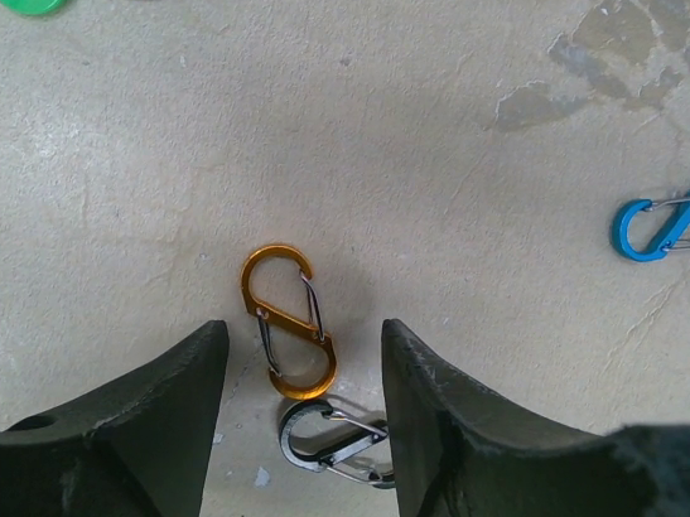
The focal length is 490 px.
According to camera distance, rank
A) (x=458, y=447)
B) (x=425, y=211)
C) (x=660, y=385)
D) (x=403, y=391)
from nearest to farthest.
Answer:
(x=458, y=447) → (x=403, y=391) → (x=425, y=211) → (x=660, y=385)

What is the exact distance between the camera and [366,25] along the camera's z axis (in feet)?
0.474

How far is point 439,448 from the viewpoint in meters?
0.076

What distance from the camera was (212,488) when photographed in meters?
0.162

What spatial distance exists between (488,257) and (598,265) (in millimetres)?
44

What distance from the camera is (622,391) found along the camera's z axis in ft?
0.629

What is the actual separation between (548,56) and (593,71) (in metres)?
0.018

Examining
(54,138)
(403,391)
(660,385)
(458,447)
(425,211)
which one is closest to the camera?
(458,447)

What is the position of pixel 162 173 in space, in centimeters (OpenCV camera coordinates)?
(-5.3, -2.5, 13.9)

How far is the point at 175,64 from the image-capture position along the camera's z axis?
135mm

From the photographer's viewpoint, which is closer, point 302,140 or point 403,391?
point 403,391

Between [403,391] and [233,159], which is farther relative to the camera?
[233,159]

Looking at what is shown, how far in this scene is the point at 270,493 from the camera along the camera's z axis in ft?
0.547

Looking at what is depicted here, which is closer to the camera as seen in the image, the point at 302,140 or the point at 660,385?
the point at 302,140

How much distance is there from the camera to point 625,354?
0.619 feet

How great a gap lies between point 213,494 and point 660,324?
175 mm

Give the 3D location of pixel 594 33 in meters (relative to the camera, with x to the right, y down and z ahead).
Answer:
(0.082, -0.074, 0.161)

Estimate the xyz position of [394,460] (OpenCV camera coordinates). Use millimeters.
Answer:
(12, 50, 121)

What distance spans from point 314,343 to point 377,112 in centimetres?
7.5

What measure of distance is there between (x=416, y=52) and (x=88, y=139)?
99 mm

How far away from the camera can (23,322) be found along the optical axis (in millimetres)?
139

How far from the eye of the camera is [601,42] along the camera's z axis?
16.2 centimetres

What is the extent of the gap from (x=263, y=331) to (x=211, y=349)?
0.104 ft
